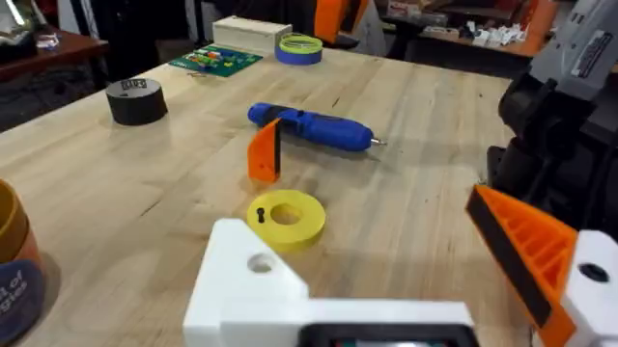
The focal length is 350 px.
[request] would the black tape roll at column 135, row 100 be more than 0.1 metres across
Yes or no?
[reply] No.
